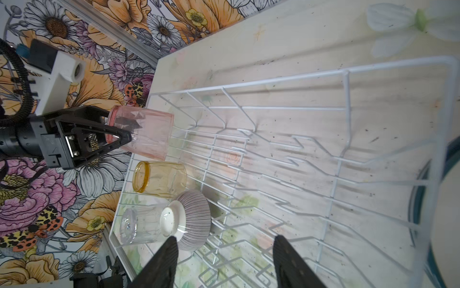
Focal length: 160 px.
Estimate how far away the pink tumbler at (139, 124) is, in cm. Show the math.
Actual size ≈ 6.9 cm
Opposite edges: (134, 152), (143, 108)
Size in the image = √((143 - 134)² + (152 - 108)²) = 45 px
Depth = focal length · actual size / size in the image = 160 · 6.9 / 45 = 24.5 cm
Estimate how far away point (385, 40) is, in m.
0.214
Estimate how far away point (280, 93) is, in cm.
29.5
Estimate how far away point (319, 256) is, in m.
0.210
